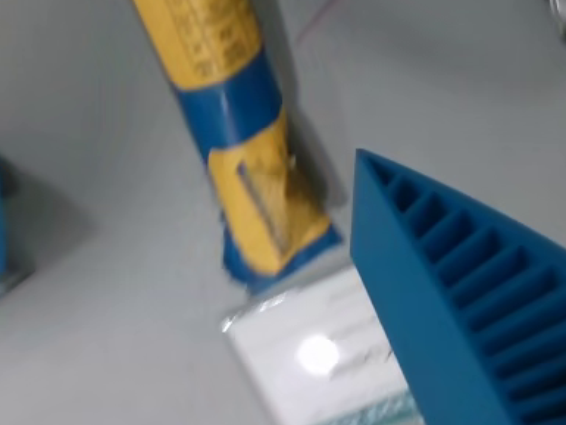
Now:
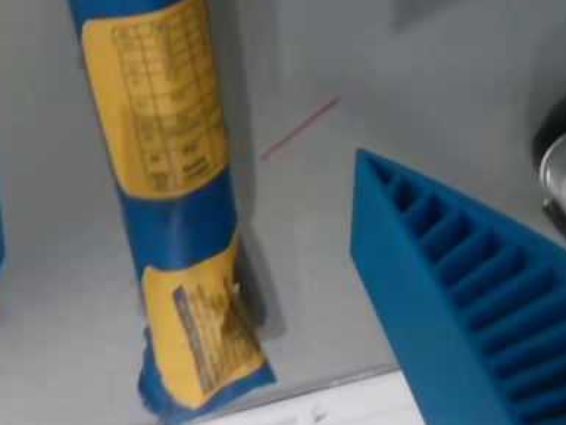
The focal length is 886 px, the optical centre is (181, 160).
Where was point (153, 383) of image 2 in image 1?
[235, 256]
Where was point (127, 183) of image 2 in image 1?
[177, 77]
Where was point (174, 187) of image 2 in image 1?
[218, 71]
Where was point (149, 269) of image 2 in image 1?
[212, 152]
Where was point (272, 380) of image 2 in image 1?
[339, 240]
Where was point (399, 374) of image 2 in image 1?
hidden
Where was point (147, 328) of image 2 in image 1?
[221, 207]
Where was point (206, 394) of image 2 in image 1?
[282, 259]
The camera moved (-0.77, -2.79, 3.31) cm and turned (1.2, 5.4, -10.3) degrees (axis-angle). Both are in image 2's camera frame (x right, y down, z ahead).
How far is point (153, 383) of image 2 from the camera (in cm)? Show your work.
In image 1: (235, 256)
Lens distortion: small
With the camera's turn undone = (235, 256) rotated by (-1.2, -5.4, 10.3) degrees = (132, 275)
Parallax in y = 275 - 383 = -108 px
Pixels from centre = 275 - 160 = 115 px
Depth = (focal length * move down - pixels from centre * move ahead) / parallax = (886 * (-2.79) - 115 * 3.31) / (-108) = (-2471.94 - 380.65) / (-108) = -2852.59 / (-108) = 26.4 cm
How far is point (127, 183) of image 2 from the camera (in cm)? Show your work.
In image 1: (177, 77)
Lens distortion: small
With the camera's turn undone = (177, 77) rotated by (-1.2, -5.4, 10.3) degrees = (107, 88)
Parallax in y = 88 - 183 = -95 px
Pixels from centre = 88 - 160 = -72 px
Depth = (focal length * move down - pixels from centre * move ahead) / parallax = (886 * (-2.79) - (-72) * 3.31) / (-95) = (-2471.94 - (-238.32)) / (-95) = -2233.62 / (-95) = 23.5 cm
